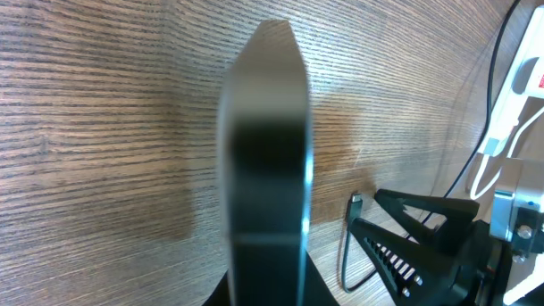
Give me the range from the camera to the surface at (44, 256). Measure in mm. Approximately 109 millimetres
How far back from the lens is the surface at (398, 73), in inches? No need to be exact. Approximately 8 inches
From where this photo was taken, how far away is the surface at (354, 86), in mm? Approximately 185 millimetres
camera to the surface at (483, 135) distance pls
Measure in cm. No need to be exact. Approximately 42 centimetres
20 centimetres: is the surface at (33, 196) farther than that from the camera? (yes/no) No
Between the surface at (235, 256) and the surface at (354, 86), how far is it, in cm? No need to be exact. Approximately 16 centimetres
